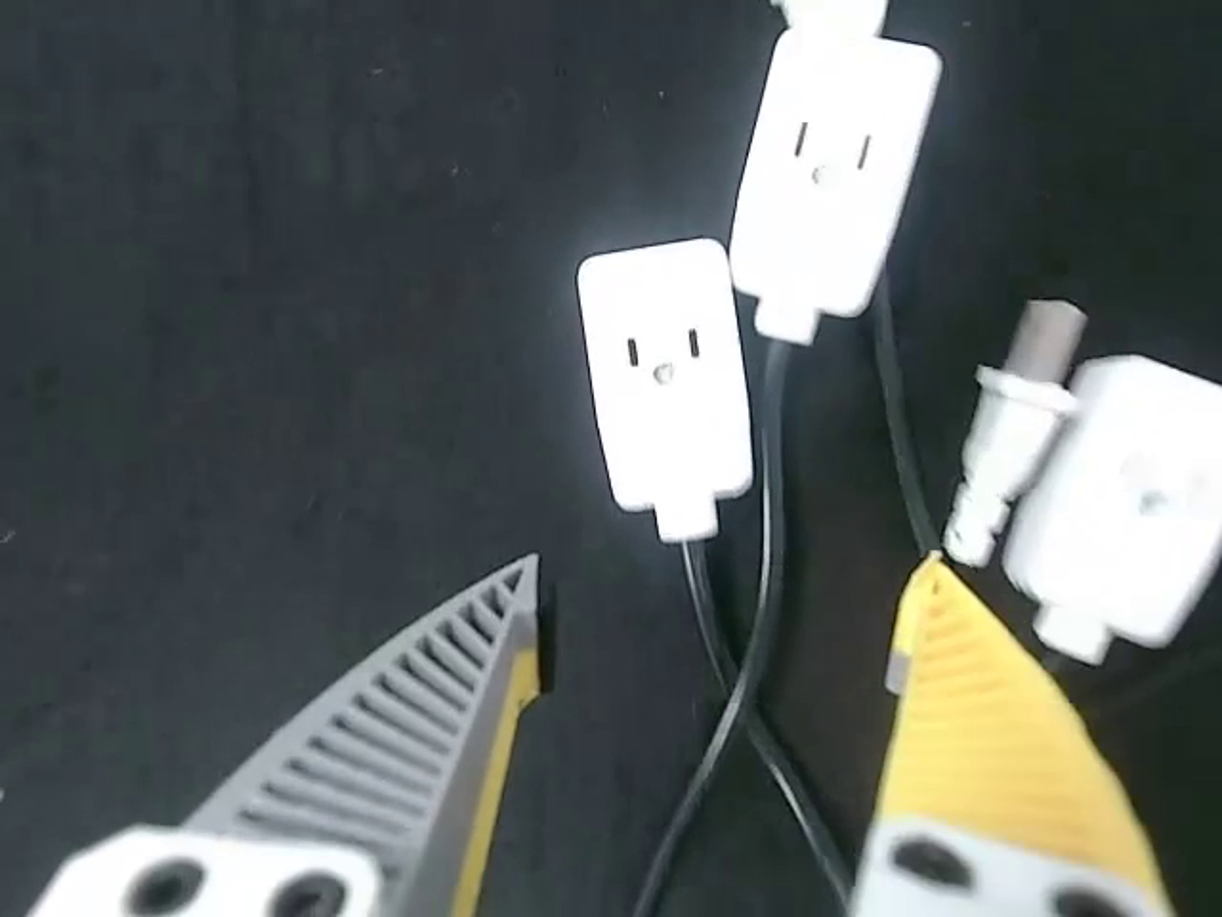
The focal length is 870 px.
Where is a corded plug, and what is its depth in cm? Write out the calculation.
Location: (846, 100)
Edge pixels: (744, 165), (902, 206)
Size in pixels = √((902 - 744)² + (206 - 165)²) = 163 px
Actual size ≈ 3.0 cm
Distance = focal length × actual size / size in pixels = 870 × 3.0 / 163 = 16.0 cm
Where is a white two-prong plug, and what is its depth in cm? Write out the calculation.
Location: (659, 319)
Edge pixels: (649, 248), (691, 539)
Size in pixels = √((691 - 649)² + (539 - 248)²) = 294 px
Actual size ≈ 5.8 cm
Distance = focal length × actual size / size in pixels = 870 × 5.8 / 294 = 17.2 cm
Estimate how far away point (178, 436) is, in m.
0.20
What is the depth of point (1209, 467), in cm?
16.2
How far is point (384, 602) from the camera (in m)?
0.19
